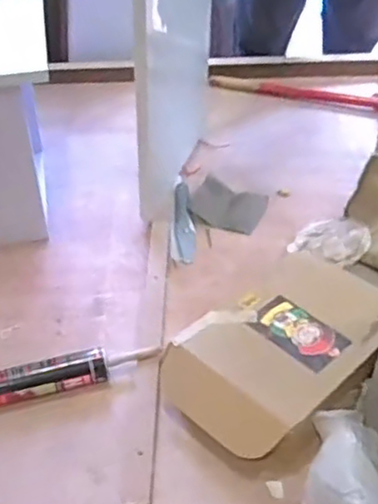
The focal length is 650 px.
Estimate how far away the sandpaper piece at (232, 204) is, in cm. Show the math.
Edge pixels: (190, 193), (261, 219)
Real span ≈ 14.1 cm
Span in the image = √((261 − 190)² + (219 − 193)²) = 76 px
Depth = focal length × real span / span in the image = 650 × 14.1 / 76 = 120.6 cm
